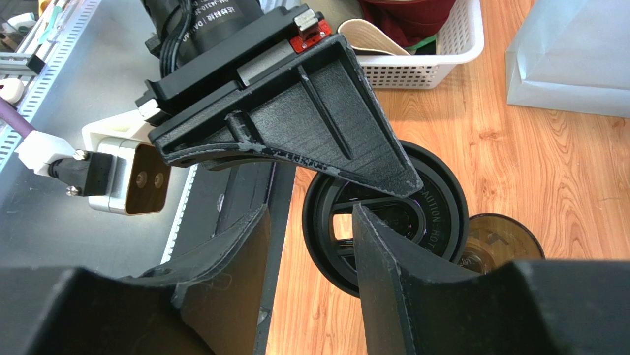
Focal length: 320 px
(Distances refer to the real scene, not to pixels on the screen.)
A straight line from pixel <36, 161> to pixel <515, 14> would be 71.1 cm long.
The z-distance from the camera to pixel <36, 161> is 15.7 cm.
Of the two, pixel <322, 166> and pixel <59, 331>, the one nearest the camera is pixel <59, 331>.
